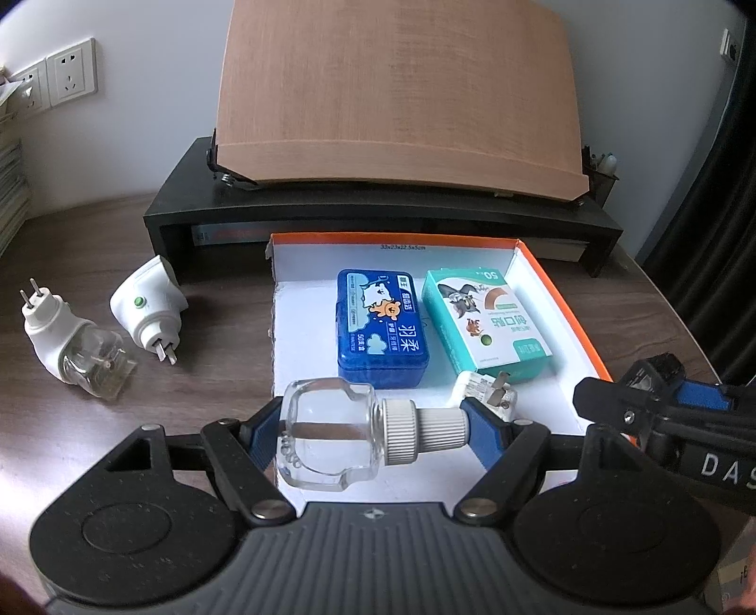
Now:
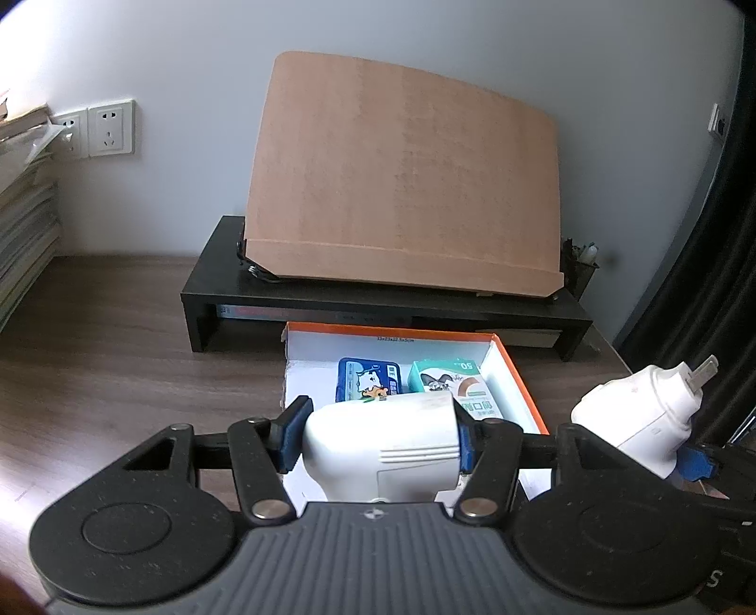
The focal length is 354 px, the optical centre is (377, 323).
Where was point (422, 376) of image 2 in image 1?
[439, 287]
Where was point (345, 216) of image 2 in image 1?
[334, 110]
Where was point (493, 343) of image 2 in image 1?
[517, 251]
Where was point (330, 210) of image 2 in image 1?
[315, 105]
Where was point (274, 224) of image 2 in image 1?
[250, 126]
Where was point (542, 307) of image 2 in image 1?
[568, 212]
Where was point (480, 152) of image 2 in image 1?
[485, 43]
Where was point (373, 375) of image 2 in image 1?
[381, 287]
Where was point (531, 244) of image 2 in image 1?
[551, 142]
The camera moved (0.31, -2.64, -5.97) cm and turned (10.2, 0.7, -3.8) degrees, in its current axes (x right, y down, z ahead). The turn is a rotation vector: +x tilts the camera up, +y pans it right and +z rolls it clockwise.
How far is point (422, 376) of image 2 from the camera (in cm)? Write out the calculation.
Match in image 1: (439, 287)
Lens distortion: small
Without the rotation = (439, 287) rotated by (-10.2, -0.7, 3.8) degrees = (435, 354)
Parallax in y = 354 - 376 = -22 px
Pixels from centre = 354 - 323 = 31 px
Depth = (focal length * move down - pixels from centre * move ahead) / parallax = (354 * (-2.64) - 31 * (-5.97)) / (-22) = (-934.56 - (-185.07)) / (-22) = -749.49 / (-22) = 34.1 cm
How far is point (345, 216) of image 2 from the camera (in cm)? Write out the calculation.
Match in image 1: (334, 110)
Lens distortion: too large to triangulate
Depth ~ 35.4 cm
